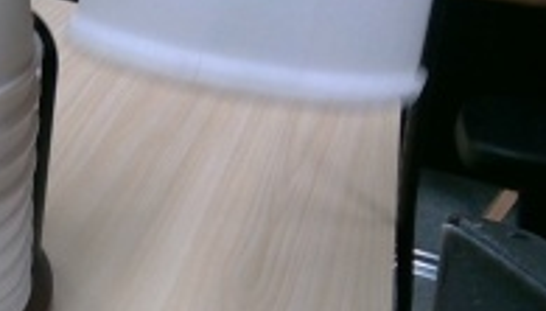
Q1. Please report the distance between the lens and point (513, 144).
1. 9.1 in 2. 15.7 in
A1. 2

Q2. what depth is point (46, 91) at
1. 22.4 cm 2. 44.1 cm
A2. 1

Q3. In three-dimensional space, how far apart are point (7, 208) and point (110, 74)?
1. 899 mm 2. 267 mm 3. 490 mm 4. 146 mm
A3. 2

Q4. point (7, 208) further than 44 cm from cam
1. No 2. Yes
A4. 1

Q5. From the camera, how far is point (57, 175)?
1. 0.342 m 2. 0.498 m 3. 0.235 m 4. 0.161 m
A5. 1

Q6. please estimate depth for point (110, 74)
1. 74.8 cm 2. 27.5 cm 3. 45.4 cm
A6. 3

